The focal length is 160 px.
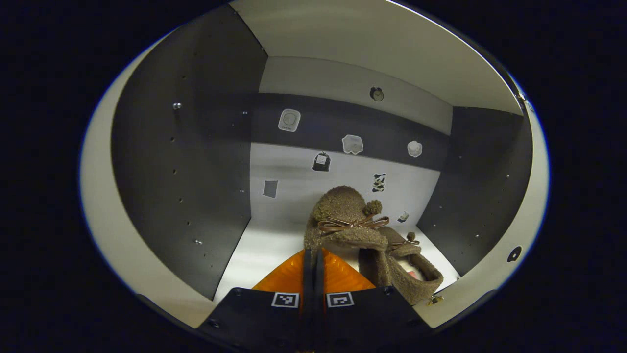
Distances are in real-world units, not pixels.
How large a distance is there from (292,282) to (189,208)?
0.445 feet

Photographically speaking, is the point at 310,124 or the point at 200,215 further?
the point at 310,124

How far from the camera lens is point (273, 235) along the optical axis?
14.44 inches

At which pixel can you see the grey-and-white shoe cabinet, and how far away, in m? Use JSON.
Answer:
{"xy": [186, 162], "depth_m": 0.117}

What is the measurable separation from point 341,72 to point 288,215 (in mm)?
432

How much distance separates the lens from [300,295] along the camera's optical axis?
63mm

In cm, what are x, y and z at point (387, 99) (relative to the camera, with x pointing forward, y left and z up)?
(29.6, -17.7, 21.5)

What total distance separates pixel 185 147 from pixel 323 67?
0.317 meters

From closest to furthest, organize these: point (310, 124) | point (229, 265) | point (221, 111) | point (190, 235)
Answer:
point (190, 235) → point (221, 111) → point (229, 265) → point (310, 124)

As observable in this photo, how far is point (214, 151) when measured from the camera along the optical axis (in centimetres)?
17.3

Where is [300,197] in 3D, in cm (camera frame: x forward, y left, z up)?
(39.8, 3.2, -5.2)

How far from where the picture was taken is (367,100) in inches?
11.74

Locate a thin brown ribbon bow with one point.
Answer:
[353,225]

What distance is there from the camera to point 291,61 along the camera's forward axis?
24.5 centimetres

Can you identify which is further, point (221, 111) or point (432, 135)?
point (432, 135)

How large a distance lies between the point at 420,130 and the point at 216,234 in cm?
52.5

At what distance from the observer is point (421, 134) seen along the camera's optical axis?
13.31 inches

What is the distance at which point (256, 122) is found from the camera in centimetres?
30.5

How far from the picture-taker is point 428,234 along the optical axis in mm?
382
